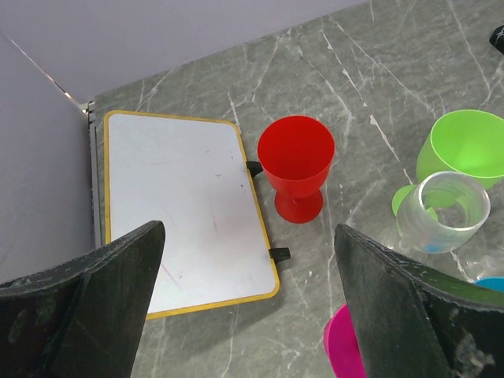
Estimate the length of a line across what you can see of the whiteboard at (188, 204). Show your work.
Physical size: about 21.1 cm
Edge pixels: (106, 220), (254, 193)
Size in the image = sqrt((254 - 106)^2 + (220 - 193)^2) = 150 px
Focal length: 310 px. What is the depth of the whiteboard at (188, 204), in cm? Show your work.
Distance from the camera = focal length * physical size / size in the image = 310 * 21.1 / 150 = 43.6 cm
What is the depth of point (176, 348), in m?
0.428
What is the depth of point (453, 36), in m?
0.569
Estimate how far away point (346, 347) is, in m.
0.256
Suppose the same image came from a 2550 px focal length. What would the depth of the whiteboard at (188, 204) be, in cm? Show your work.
Distance from the camera = focal length * physical size / size in the image = 2550 * 21.1 / 150 = 358.7 cm
